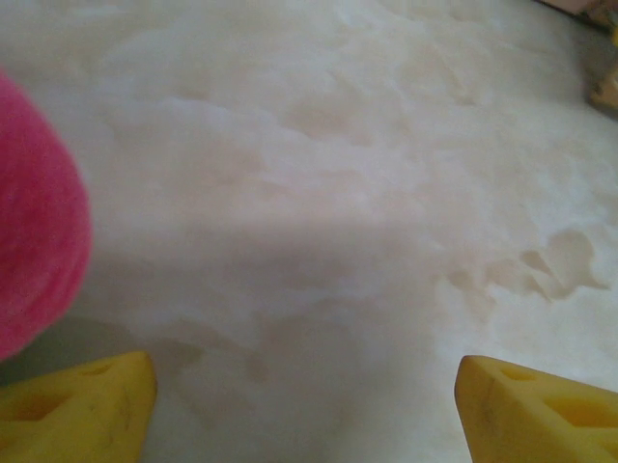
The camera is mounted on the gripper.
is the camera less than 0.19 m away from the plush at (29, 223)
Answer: Yes
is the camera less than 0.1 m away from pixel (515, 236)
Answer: No
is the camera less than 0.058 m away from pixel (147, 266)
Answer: No
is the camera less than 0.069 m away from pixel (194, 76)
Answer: No
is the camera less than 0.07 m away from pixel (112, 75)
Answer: No
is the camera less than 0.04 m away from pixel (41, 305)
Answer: No
